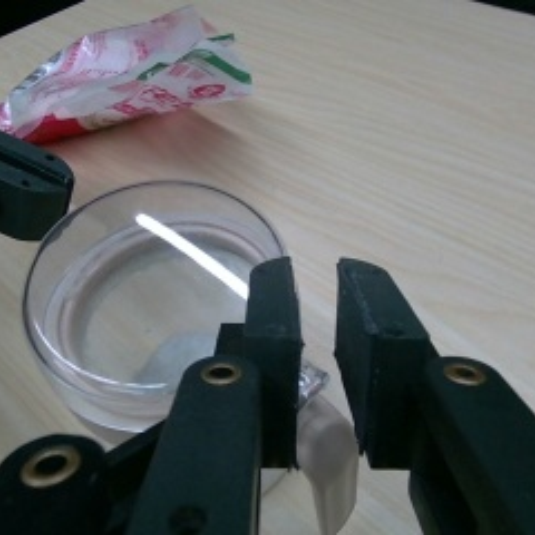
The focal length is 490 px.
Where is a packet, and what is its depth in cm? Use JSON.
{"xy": [157, 65], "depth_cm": 27.1}
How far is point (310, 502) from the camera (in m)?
0.20
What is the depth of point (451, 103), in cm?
36.7
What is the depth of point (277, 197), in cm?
31.1
